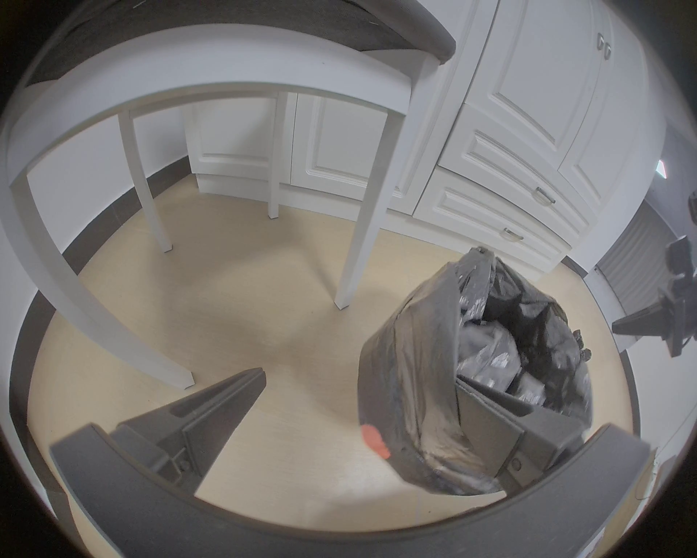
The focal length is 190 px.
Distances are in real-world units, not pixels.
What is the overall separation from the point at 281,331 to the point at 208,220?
44.9 centimetres

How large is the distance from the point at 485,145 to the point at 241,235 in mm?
716

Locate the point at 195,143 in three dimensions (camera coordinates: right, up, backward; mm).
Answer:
(-505, 451, -424)

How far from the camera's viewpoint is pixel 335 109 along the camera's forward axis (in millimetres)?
369

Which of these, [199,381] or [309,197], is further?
[309,197]

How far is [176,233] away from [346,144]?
552 millimetres

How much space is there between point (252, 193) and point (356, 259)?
0.529 metres

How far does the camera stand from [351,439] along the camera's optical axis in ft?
0.794

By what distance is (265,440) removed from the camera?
0.704 feet

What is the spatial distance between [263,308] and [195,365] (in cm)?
16.9

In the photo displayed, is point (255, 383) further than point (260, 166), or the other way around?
point (260, 166)

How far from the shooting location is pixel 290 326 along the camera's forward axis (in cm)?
34.7

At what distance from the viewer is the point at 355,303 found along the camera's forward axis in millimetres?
414

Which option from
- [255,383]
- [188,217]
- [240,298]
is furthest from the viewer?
[188,217]

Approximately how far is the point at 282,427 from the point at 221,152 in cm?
73.7

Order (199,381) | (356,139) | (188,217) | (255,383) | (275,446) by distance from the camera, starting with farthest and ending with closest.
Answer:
(188,217) → (356,139) → (199,381) → (275,446) → (255,383)

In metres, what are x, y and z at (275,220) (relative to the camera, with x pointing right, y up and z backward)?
(-0.227, 0.185, -0.551)

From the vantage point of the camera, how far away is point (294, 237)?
51.6 centimetres

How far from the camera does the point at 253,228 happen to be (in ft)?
1.654

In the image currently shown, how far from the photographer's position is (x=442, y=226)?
586mm

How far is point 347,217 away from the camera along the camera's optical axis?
62.7 cm

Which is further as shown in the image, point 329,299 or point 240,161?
point 240,161

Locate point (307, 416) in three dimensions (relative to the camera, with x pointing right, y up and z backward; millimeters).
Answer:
(-64, -217, -253)
